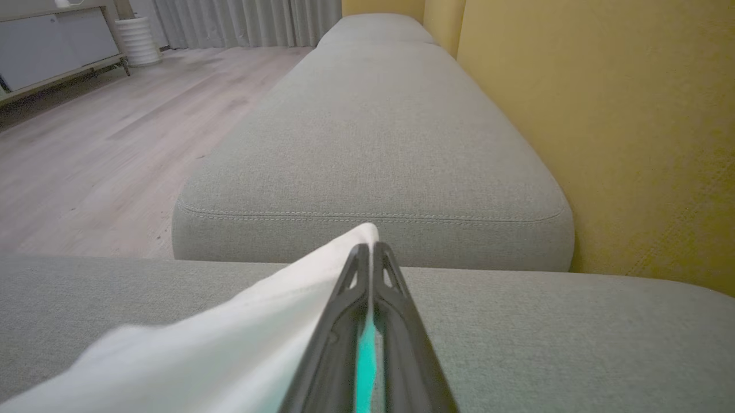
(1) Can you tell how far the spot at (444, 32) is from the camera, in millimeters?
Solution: 1291 millimeters or so.
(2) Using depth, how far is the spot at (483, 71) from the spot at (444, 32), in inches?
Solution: approx 25.9 inches
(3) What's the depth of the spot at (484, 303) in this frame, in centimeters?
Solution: About 21.2 centimeters from the camera.
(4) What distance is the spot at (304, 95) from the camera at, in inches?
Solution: 23.1 inches from the camera.
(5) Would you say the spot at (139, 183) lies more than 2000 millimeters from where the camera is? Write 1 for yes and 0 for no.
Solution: 0
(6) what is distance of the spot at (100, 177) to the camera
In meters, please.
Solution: About 1.041 meters.
